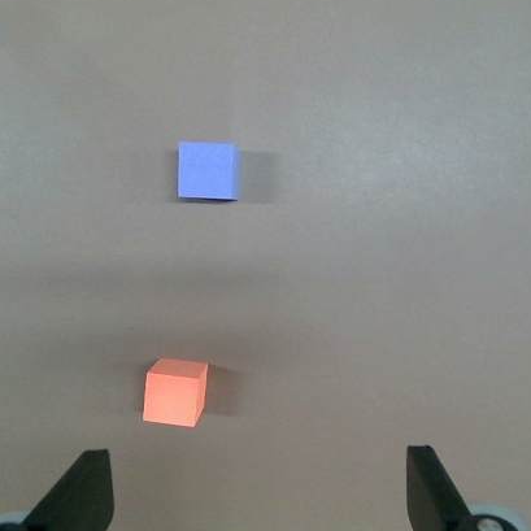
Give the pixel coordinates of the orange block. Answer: (175, 391)
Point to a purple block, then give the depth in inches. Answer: (208, 169), 22 in
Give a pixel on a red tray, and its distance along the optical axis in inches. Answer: I can't tell, because I don't see any red tray.
